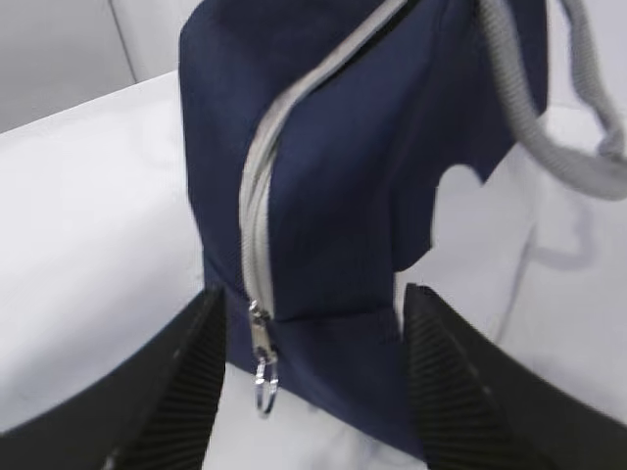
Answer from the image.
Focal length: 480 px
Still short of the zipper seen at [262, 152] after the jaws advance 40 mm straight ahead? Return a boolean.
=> true
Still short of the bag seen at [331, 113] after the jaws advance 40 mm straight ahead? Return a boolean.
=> true
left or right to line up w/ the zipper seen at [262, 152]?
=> left
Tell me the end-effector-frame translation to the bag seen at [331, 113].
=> 9 mm right, then 36 mm up, then 71 mm forward
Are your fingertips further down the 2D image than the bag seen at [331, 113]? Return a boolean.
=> true
